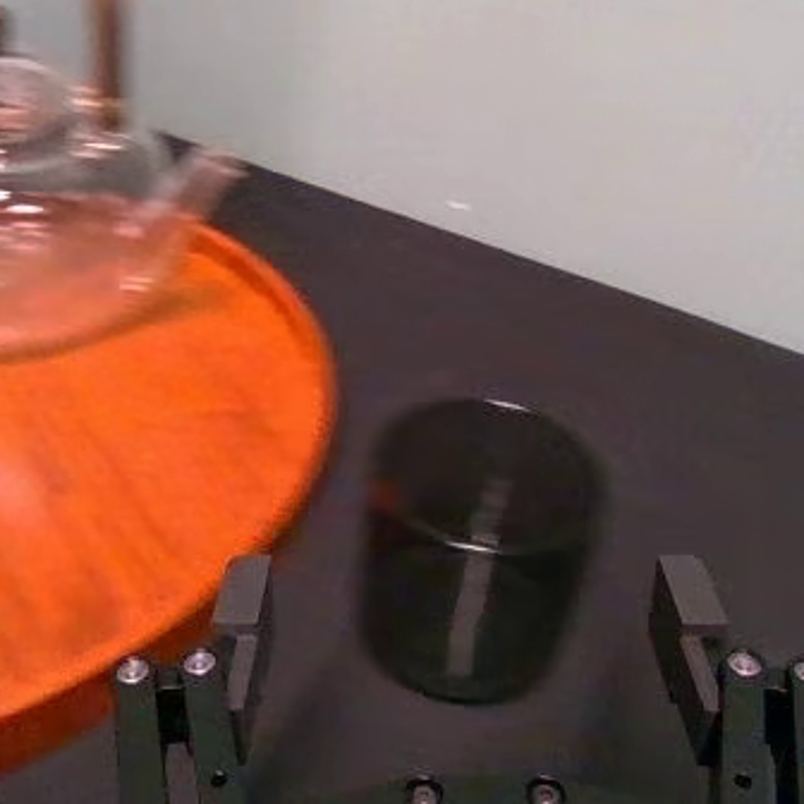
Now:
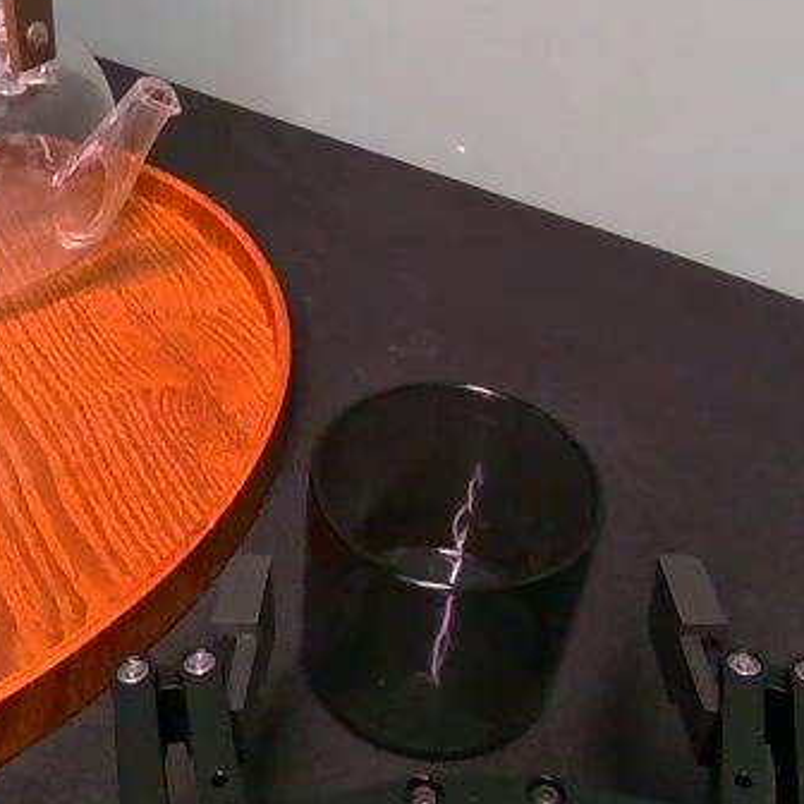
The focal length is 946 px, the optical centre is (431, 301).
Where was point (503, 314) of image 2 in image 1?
[502, 351]
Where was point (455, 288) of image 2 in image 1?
[459, 329]
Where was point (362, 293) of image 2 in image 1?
[377, 332]
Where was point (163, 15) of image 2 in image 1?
[184, 83]
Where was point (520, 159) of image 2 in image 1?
[511, 216]
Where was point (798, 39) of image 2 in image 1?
[754, 115]
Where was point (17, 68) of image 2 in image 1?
[93, 135]
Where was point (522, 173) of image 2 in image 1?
[513, 229]
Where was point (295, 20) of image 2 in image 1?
[307, 90]
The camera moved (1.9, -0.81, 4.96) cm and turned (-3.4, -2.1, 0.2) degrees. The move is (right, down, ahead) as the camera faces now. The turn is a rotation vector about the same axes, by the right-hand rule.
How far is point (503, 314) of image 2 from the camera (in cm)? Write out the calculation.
Same point in image 1: (502, 351)
Lens distortion: small
Without the rotation = (502, 351) rotated by (3.4, 2.1, -0.2) degrees = (537, 295)
Disparity in x = 537 - 503 = 34 px
Pixels from centre = 537 - 431 = 106 px
Depth = (focal length * move right - pixels from centre * move ahead) / disparity = (946 * 1.9 - 106 * 4.96) / 34 = (1797.4 - 525.76) / 34 = 1271.64 / 34 = 37.4 cm
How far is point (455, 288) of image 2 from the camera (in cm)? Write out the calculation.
Same point in image 1: (459, 329)
Lens distortion: small
Without the rotation = (459, 329) rotated by (3.4, 2.1, -0.2) degrees = (494, 273)
Disparity in x = 494 - 455 = 39 px
Pixels from centre = 494 - 431 = 63 px
Depth = (focal length * move right - pixels from centre * move ahead) / disparity = (946 * 1.9 - 63 * 4.96) / 39 = (1797.4 - 312.48) / 39 = 1484.92 / 39 = 38.1 cm
